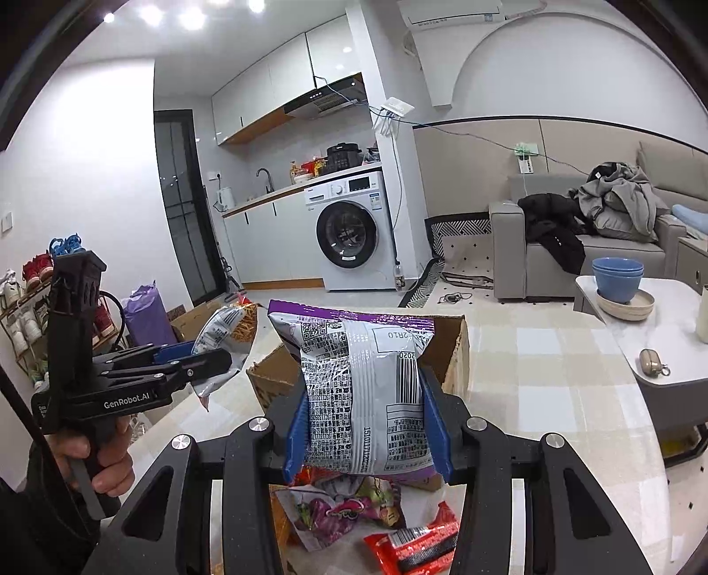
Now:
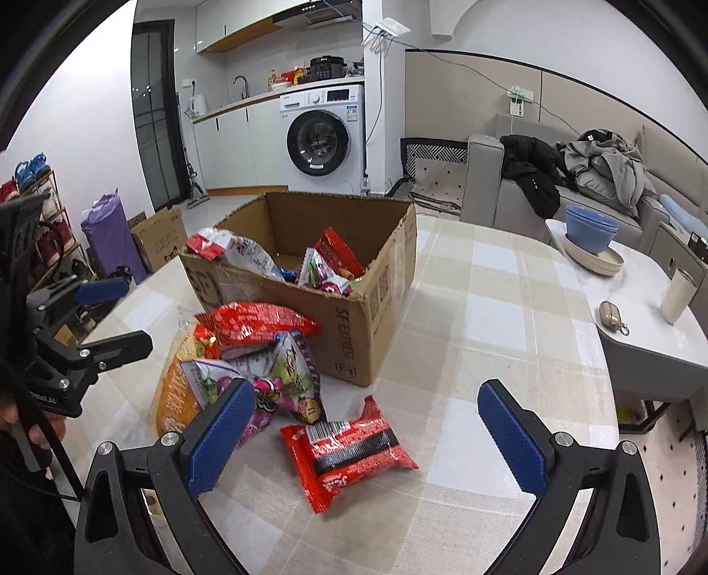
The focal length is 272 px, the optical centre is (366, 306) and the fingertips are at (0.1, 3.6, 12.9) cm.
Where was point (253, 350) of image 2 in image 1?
[339, 475]
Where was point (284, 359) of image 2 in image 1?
[371, 483]
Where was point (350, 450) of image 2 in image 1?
[431, 550]
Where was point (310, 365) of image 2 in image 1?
[392, 483]
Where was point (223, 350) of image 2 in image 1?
[316, 479]
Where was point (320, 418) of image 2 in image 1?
[399, 522]
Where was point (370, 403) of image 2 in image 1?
[444, 508]
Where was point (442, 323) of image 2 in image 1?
[497, 418]
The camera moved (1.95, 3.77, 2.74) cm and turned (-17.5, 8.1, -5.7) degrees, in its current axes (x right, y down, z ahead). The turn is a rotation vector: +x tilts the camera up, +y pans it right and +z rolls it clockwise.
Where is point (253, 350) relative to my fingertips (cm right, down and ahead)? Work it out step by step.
Match in image 1: (339, 475)
Lens distortion: large, but it has little effect on this depth
With the camera's turn undone = (339, 475) rotated by (17.5, -8.1, 5.7) degrees = (294, 374)
Parallax in x = 294 − 253 = 41 px
Pixels from centre = 294 − 366 = -72 px
Depth = (focal length × move right − pixels from centre × move ahead) / parallax = (272 × 1.95 − (-72) × 2.74) / 41 = (530.4 − (-197.28)) / 41 = 727.68 / 41 = 17.7 cm
Right of the camera ≈ -7.9 cm
Down from the camera ≈ 3.1 cm
Offset = (right, down, depth) − fingertips = (-7.9, 3.1, 17.7) − (0.1, 3.6, 12.9) = (-8.0, -0.5, 4.8) cm
Would closing now pinch that exact spot? no
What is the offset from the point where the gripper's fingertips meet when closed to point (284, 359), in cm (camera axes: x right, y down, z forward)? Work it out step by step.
Match in image 1: (371, 483)
Lens distortion: large, but it has little effect on this depth
With the camera's turn undone = (371, 483) rotated by (17.5, -8.1, 5.7) degrees = (322, 381)
Parallax in x = 322 − 284 = 38 px
Pixels from centre = 322 − 366 = -44 px
Depth = (focal length × move right − pixels from centre × move ahead) / parallax = (272 × 1.95 − (-44) × 2.74) / 38 = (530.4 − (-120.56)) / 38 = 650.96 / 38 = 17.1 cm
Right of the camera ≈ -5.4 cm
Down from the camera ≈ 3.5 cm
Offset = (right, down, depth) − fingertips = (-5.4, 3.5, 17.1) − (0.1, 3.6, 12.9) = (-5.5, -0.1, 4.2) cm
Would closing now pinch that exact spot? no
